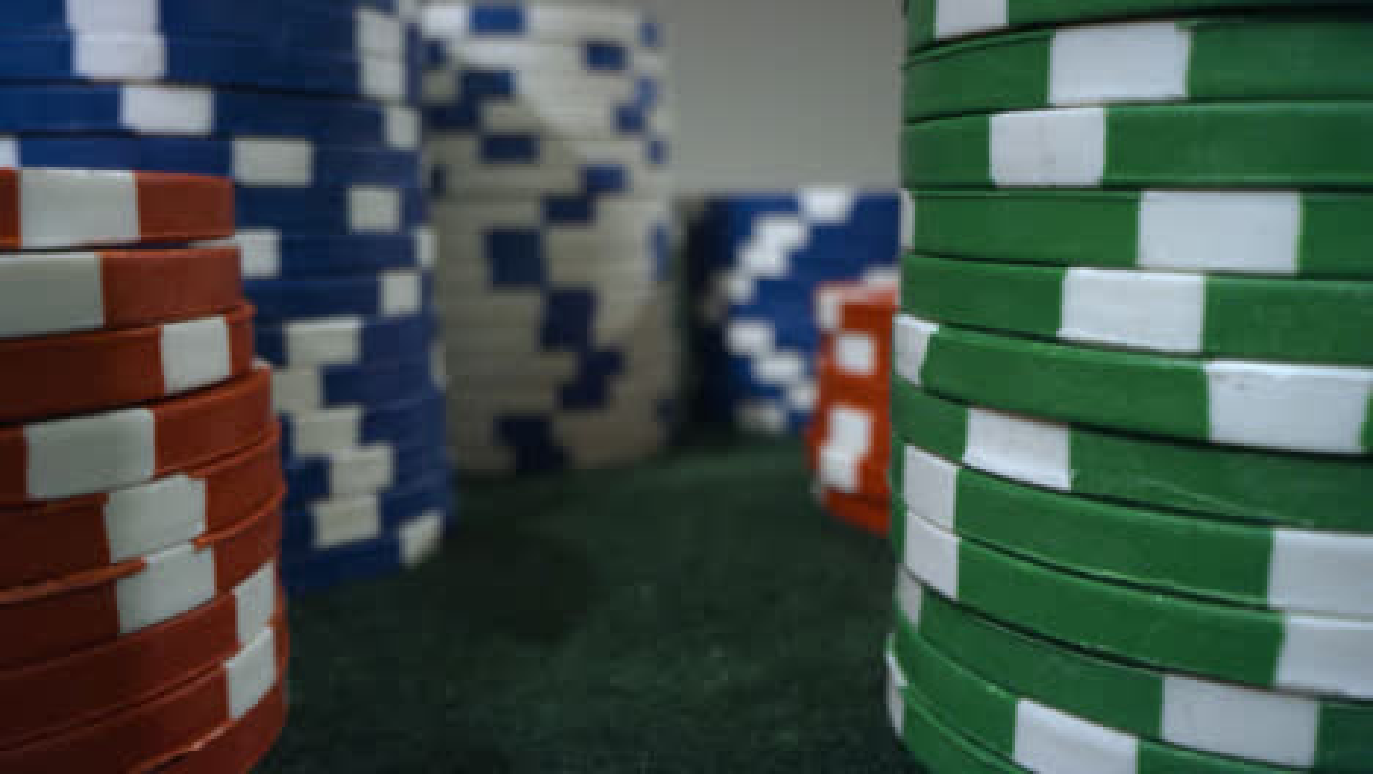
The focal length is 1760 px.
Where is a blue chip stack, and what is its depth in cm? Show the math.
Position in the image: (775, 294)
Edges: (717, 420), (828, 189)
Apparent size = √((828 − 717)² + (420 − 189)²) = 256 px
True size ≈ 4.5 cm
Distance = focal length × true size ÷ apparent size = 1760 × 4.5 ÷ 256 = 30.9 cm
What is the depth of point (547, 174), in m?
0.28
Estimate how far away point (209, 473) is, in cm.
18.0
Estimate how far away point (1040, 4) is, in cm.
16.8
